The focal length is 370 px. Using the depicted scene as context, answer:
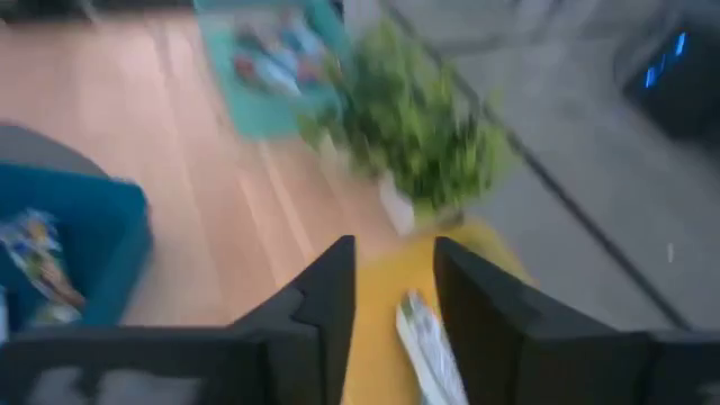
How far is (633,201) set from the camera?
5.911ft

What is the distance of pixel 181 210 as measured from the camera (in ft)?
1.20

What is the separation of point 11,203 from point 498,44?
2792 mm

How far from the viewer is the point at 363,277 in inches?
14.12

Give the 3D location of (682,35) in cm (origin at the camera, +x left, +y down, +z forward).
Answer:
(-203.9, -103.0, 225.6)

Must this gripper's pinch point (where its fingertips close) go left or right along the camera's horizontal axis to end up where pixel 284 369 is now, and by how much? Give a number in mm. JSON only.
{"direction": "left", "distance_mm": 20}

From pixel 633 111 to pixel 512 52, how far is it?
87.3 cm

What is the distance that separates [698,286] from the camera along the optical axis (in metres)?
1.54

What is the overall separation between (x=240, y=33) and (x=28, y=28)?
269 millimetres

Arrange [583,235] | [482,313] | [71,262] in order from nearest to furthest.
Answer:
[482,313]
[71,262]
[583,235]

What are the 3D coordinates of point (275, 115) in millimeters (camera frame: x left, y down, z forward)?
(107, -108, 465)

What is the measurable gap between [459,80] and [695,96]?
55.81 inches

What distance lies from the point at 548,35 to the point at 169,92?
3085mm

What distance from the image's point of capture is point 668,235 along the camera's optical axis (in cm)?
169.9

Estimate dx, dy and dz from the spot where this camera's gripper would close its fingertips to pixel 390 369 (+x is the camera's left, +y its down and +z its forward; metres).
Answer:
(-0.017, 0.128, 0.201)

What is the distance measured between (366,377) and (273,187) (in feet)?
0.71

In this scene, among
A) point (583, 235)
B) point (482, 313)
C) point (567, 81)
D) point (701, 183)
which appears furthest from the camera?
point (567, 81)

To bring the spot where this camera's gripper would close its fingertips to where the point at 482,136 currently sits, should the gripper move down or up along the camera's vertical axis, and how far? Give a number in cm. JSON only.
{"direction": "up", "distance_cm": 6.9}

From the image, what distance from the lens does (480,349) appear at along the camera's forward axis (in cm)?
7.5

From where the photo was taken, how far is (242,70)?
483mm

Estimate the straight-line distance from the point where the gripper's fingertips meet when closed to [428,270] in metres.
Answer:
0.27

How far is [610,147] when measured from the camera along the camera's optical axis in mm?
2053

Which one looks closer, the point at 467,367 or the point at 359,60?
the point at 467,367

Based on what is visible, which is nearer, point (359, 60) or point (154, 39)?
point (359, 60)

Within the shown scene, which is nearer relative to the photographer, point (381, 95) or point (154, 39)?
point (381, 95)

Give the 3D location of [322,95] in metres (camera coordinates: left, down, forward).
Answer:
(0.050, -0.142, 0.493)

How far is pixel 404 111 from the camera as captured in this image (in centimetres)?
31.2
